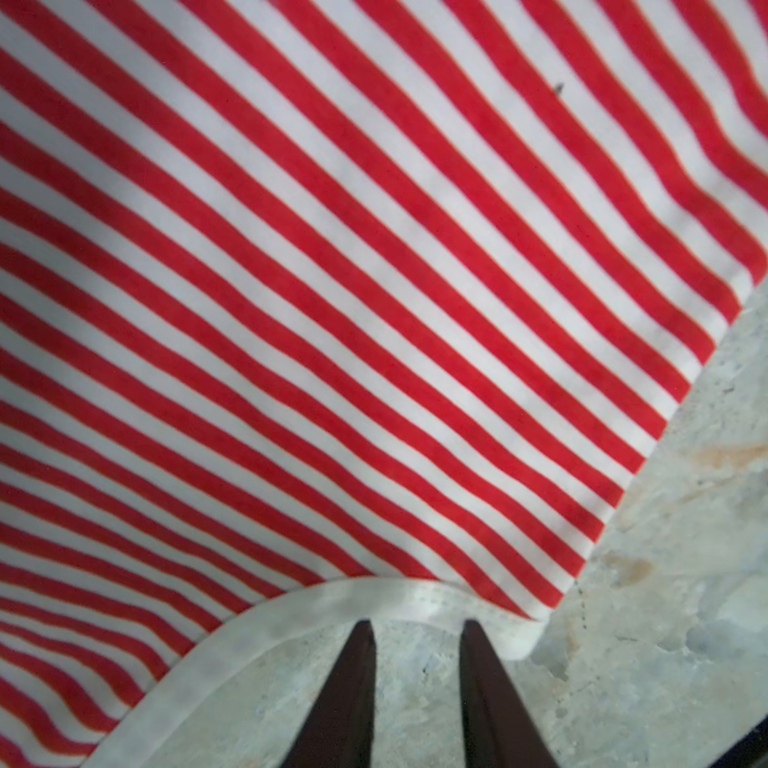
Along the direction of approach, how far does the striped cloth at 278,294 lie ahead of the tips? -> Roughly 2.7 cm.
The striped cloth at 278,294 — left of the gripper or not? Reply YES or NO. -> YES
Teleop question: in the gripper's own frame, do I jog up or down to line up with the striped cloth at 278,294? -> Up.
